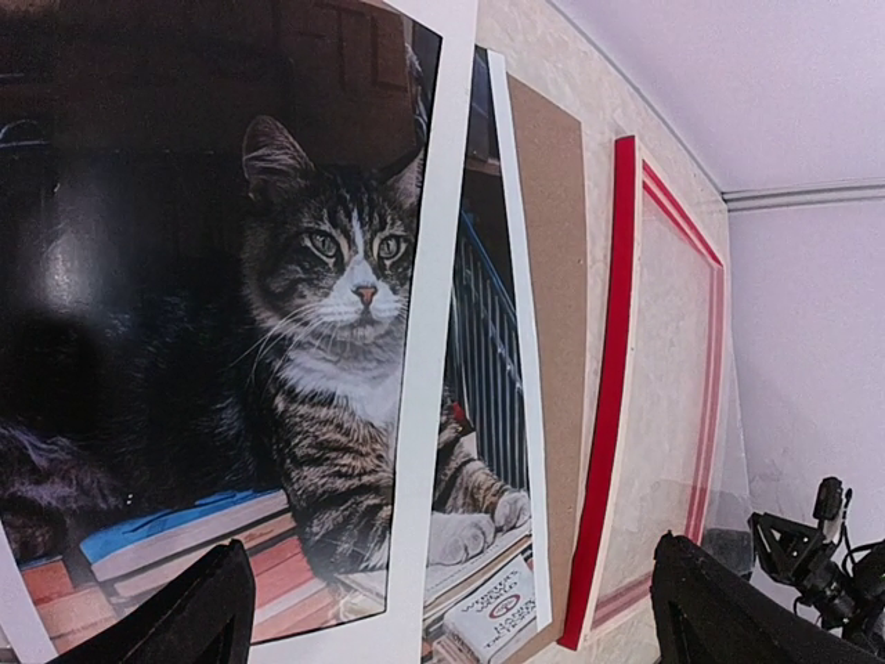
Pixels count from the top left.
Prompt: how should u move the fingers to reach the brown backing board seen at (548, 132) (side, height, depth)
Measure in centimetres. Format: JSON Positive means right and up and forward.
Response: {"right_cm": 7.2, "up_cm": 7.4, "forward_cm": 27.8}

